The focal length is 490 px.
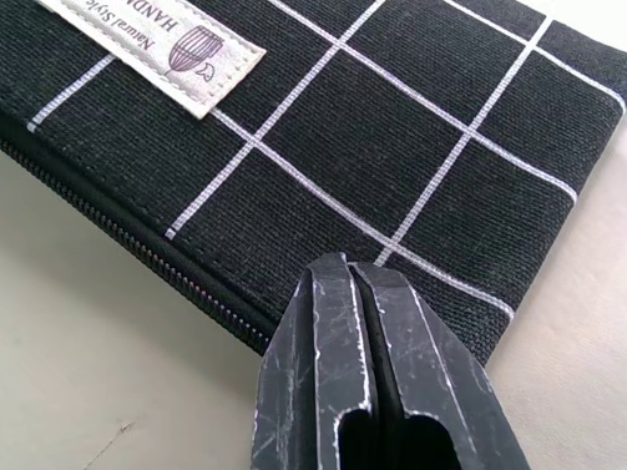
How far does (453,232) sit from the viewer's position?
0.115 m

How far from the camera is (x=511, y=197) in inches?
4.74

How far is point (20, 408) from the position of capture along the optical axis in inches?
4.24

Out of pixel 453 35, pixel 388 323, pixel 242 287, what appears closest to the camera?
pixel 388 323

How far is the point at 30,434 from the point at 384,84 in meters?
0.118

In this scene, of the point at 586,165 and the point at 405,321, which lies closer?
the point at 405,321

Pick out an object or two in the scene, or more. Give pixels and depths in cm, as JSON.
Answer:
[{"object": "white label", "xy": [152, 33], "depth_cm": 12.7}]

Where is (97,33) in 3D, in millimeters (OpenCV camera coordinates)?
(-56, -52, 124)

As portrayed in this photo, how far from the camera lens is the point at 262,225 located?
10.8cm

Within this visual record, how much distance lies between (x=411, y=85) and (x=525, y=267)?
55 mm

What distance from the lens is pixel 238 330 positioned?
0.330 ft

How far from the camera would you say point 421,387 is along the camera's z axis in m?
0.061

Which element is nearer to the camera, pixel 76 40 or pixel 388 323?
pixel 388 323

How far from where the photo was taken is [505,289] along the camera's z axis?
0.362 feet

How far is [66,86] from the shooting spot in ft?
0.380

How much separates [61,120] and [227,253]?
5.1 centimetres

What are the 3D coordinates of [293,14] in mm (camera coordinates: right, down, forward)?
(-6, -62, 136)
